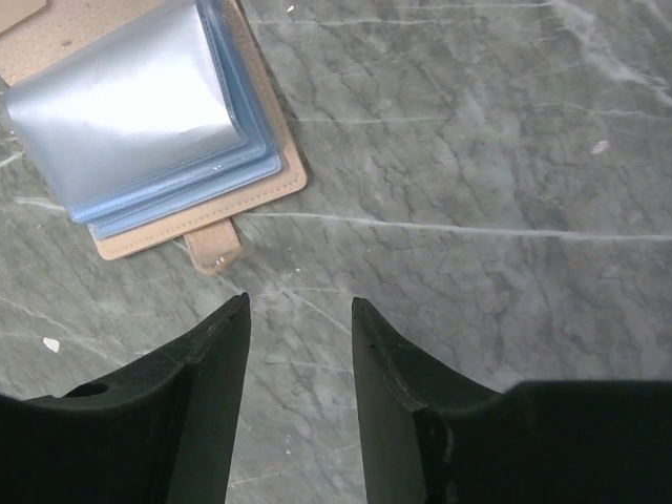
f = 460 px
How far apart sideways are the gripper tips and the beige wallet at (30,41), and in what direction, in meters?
left 0.112m
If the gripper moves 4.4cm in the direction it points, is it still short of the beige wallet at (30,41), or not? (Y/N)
Y
